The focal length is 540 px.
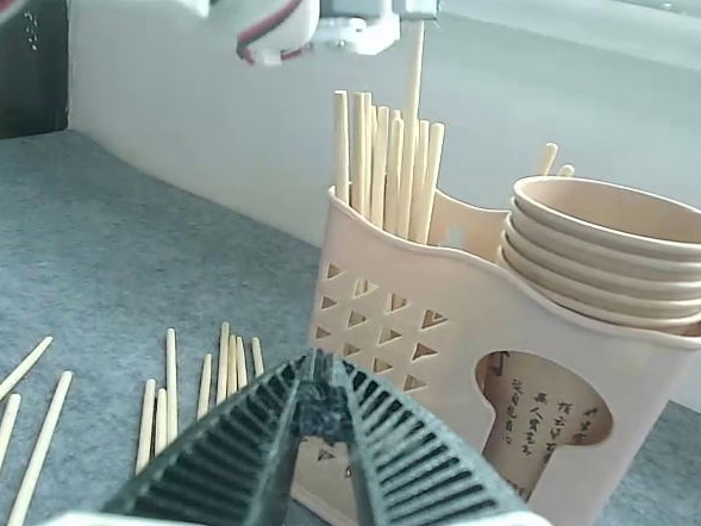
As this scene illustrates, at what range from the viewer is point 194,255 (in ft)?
1.587

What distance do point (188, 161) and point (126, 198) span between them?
0.087 m

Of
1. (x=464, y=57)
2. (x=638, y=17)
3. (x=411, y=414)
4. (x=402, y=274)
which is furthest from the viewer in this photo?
(x=464, y=57)

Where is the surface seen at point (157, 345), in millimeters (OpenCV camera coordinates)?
(-128, 55, 358)

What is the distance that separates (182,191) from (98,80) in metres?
0.183

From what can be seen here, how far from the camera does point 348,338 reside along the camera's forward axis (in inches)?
8.99

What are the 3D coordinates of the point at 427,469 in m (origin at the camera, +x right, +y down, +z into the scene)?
(0.013, 0.034, 0.089)

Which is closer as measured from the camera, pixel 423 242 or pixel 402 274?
pixel 402 274

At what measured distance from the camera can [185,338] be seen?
1.217 ft

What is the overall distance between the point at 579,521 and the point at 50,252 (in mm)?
414

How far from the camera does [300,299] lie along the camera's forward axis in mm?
451

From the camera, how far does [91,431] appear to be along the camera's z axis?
283mm

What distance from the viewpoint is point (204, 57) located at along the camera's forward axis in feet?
1.865

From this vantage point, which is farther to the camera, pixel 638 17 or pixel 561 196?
pixel 638 17

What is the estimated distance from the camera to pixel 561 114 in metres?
0.419

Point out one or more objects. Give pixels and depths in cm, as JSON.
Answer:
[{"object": "cups", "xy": [614, 249], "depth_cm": 16.2}, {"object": "basket", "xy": [440, 333], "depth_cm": 20.2}]

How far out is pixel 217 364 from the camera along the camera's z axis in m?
0.353

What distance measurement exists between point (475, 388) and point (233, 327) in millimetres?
233
